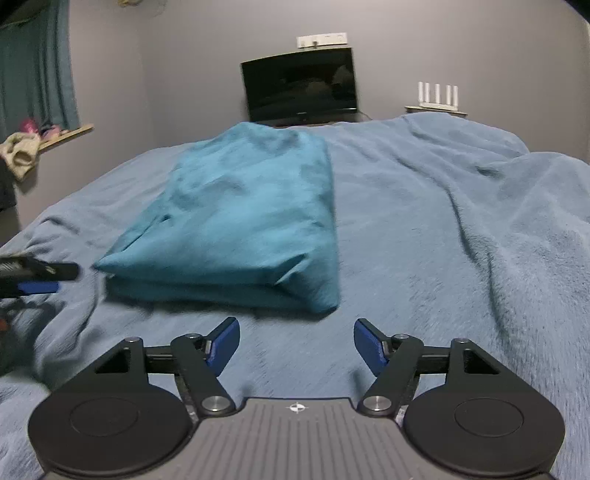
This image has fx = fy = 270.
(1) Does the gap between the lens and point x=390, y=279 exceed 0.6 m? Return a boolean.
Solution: false
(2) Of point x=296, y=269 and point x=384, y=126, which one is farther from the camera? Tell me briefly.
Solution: Point x=384, y=126.
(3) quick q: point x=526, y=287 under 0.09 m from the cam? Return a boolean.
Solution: false
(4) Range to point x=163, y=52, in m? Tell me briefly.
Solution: 1.712 m.
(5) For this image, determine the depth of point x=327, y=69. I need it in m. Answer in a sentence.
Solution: The camera is 1.505 m from point x=327, y=69.
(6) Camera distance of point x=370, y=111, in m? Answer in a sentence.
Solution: It's about 1.733 m away.
